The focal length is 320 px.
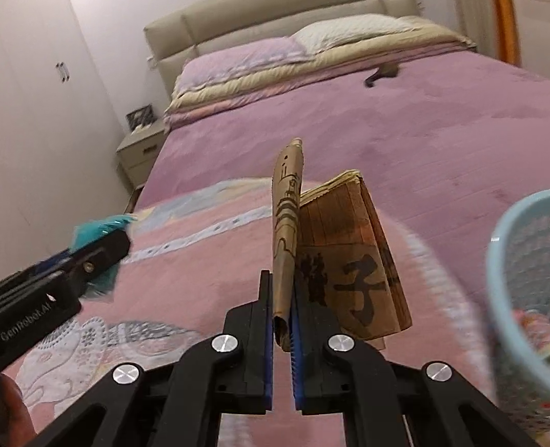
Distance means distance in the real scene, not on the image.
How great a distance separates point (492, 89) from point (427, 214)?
2.525 ft

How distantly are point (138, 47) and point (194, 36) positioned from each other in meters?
0.496

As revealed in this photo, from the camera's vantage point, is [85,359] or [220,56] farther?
[220,56]

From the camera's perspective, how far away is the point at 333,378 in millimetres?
75

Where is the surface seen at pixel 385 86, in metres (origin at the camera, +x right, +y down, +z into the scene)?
(0.448, -0.550, 1.141)

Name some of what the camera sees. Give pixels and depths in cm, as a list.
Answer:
- folded brown paper bag [344, 263]: 14.5 cm

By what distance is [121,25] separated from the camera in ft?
5.731

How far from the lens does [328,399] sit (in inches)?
2.72

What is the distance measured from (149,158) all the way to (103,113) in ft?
1.739

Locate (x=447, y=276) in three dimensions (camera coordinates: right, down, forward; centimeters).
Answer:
(13.9, 4.5, 22.7)

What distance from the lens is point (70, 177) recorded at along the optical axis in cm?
147.9

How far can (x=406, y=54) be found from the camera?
4.486 ft

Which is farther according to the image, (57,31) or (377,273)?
(57,31)

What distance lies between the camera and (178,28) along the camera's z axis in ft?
5.540

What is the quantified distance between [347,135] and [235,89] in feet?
2.547

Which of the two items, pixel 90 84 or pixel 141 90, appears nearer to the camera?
pixel 90 84

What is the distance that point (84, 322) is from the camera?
30.8 cm

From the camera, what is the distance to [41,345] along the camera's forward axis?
0.966ft
